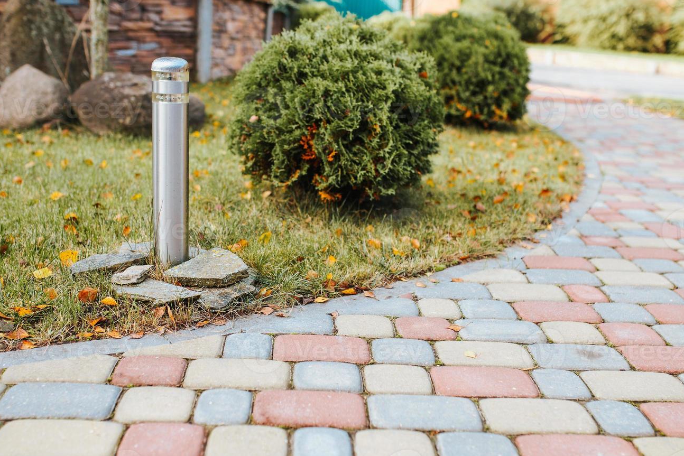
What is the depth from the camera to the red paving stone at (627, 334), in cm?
279.7
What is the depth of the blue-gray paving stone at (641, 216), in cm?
462.9
